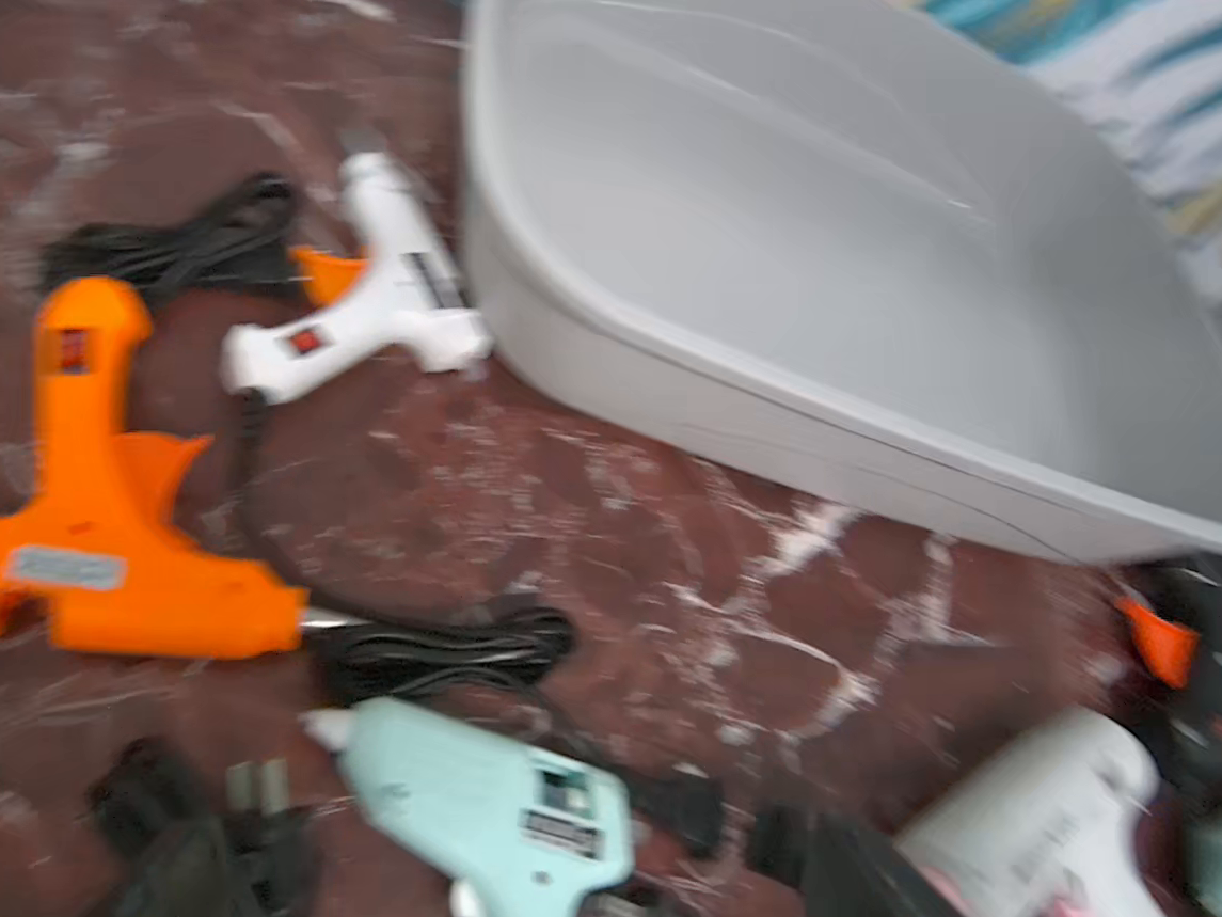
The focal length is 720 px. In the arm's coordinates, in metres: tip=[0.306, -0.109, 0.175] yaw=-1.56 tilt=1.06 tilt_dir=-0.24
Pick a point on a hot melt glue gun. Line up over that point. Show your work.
Hot melt glue gun: at (506, 812)
Going straight down, the gripper lands at: (312, 879)
Offset right in the picture: about 0.056 m
Offset up in the picture: about 0.017 m
Picture right, in the arm's axes = (cos(yaw), sin(yaw)) = (cos(-1.56), sin(-1.56)) = (0.011, -1.000)
Picture up, in the arm's axes = (-sin(yaw), cos(yaw)) = (1.000, 0.011)
Move = offset right * picture right + offset up * picture up = 0.056 * (0.011, -1.000) + 0.017 * (1.000, 0.011) = (0.018, -0.056) m
Target = tip + move = (0.306, -0.109) + (0.018, -0.056) = (0.324, -0.165) m
Length of the move = sqrt(0.018^2 + (-0.056)^2) = 0.059 m
Lined up to begin with (within 0.02 m)? 0.059 >= 0.02, so no
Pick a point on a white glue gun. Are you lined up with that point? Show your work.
White glue gun: at (399, 305)
Going straight down, the gripper lands at: (312, 879)
Offset right in the picture: about 0.005 m
Offset up in the picture: about 0.195 m
Picture right, in the arm's axes = (cos(yaw), sin(yaw)) = (cos(-1.56), sin(-1.56)) = (0.011, -1.000)
Picture up, in the arm's axes = (-sin(yaw), cos(yaw)) = (1.000, 0.011)
Move = offset right * picture right + offset up * picture up = 0.005 * (0.011, -1.000) + 0.195 * (1.000, 0.011) = (0.195, -0.003) m
Target = tip + move = (0.306, -0.109) + (0.195, -0.003) = (0.501, -0.112) m
Length of the move = sqrt(0.195^2 + (-0.003)^2) = 0.195 m
Lined up (within 0.02 m)? 0.195 >= 0.02, so no
